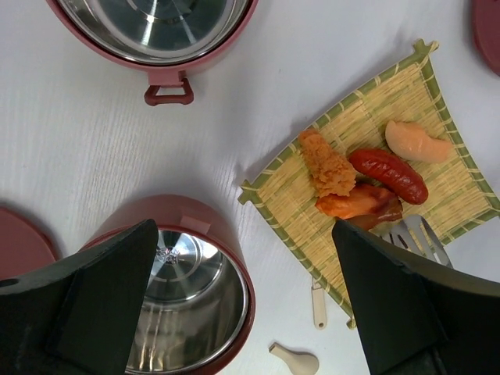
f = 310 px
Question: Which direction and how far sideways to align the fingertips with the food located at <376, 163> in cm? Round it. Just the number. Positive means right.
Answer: 12

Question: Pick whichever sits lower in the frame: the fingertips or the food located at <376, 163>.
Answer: the fingertips

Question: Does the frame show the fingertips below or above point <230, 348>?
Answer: above

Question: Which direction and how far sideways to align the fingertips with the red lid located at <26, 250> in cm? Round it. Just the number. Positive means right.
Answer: -21

